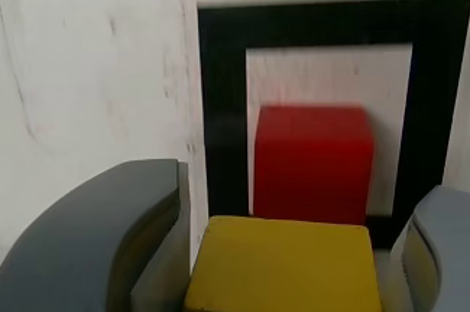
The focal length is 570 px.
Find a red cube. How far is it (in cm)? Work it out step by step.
Location: (314, 150)
Endpoints: (255, 159), (370, 166)
Size in the image = sqrt((370 - 255)^2 + (166 - 159)^2) = 115 px
Real size: about 3.7 cm
Depth = focal length * real size / size in the image = 570 * 3.7 / 115 = 18.3 cm
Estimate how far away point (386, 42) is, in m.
0.207
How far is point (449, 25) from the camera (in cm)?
20.0
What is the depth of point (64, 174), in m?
0.258
